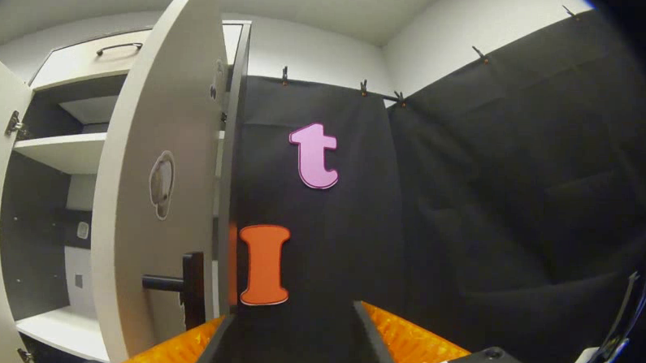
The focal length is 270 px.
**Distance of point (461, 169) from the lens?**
From where the picture was taken, point (461, 169) is about 34.2 in away.

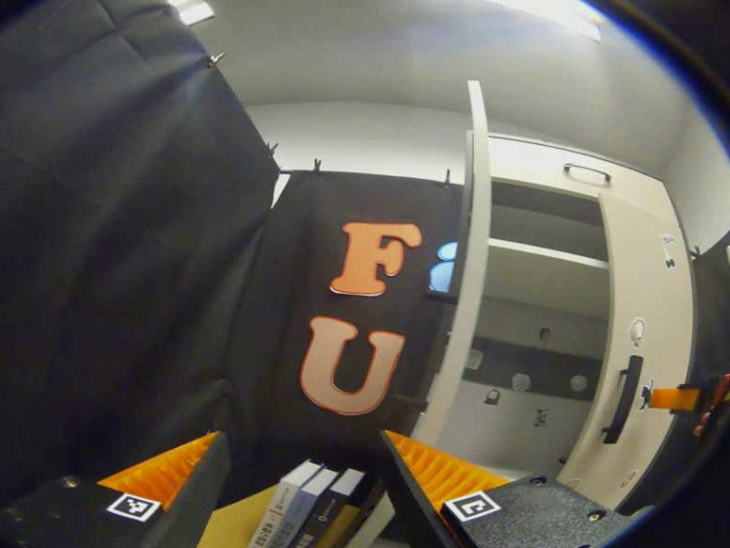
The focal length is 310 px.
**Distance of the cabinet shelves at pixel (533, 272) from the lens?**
From where the picture was taken, the cabinet shelves at pixel (533, 272) is about 21.3 in away.

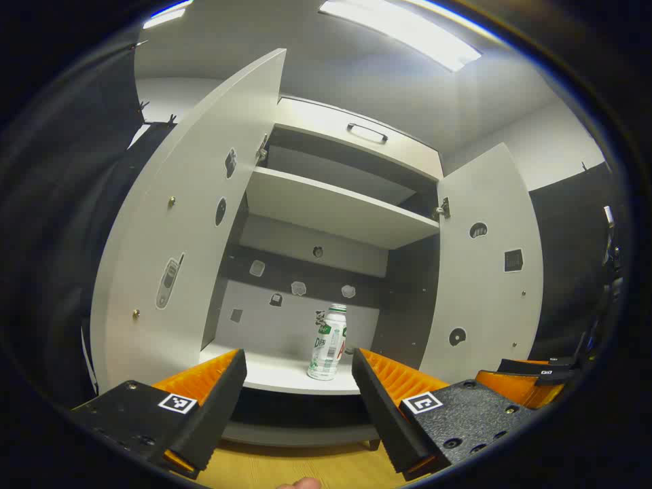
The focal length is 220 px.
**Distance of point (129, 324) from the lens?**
From where the picture was taken, point (129, 324) is about 3.5 in away.

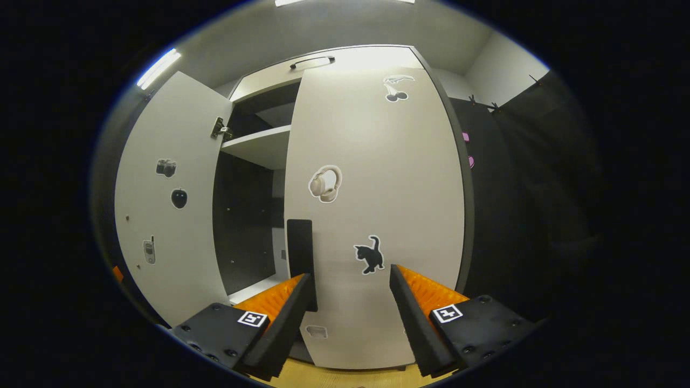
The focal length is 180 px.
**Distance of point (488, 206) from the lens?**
From where the picture was taken, point (488, 206) is about 25.5 in away.

